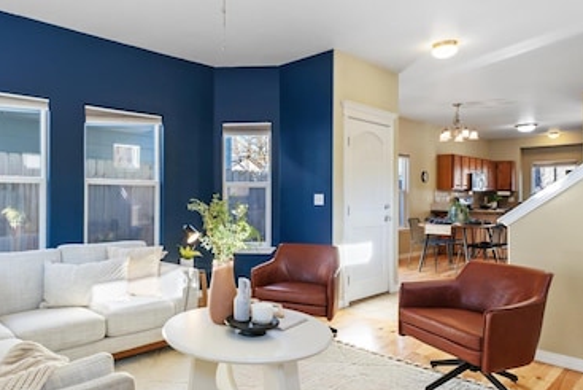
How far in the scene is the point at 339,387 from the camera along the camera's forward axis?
2840 millimetres

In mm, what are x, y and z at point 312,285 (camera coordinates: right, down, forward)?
(148, 832, 3902)

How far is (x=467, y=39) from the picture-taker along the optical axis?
468cm

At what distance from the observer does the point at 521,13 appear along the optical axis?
4.15 m

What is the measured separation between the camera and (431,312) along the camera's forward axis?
309 centimetres

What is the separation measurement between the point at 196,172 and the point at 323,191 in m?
1.48

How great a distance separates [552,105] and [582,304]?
5684 mm

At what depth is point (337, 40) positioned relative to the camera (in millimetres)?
4480

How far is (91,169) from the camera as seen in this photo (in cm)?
397

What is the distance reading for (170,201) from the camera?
4.59 m

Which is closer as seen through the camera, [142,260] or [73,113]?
[142,260]

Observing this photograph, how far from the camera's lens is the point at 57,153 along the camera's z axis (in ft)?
12.0

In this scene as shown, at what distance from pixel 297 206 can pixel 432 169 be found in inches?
226

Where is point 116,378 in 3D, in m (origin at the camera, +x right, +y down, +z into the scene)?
(-0.58, 0.61, 1.28)

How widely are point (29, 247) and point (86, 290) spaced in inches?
44.2

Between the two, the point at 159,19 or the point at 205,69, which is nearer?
the point at 159,19

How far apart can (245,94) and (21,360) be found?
427 centimetres

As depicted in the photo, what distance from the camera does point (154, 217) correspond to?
177 inches

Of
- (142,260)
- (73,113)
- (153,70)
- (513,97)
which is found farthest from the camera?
(513,97)

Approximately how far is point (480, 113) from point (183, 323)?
7920 millimetres

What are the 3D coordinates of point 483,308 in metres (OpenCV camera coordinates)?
(1.29, 0.80, 3.21)

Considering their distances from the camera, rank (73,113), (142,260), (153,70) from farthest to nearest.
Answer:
(153,70) > (73,113) > (142,260)

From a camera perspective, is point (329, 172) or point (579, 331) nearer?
point (579, 331)
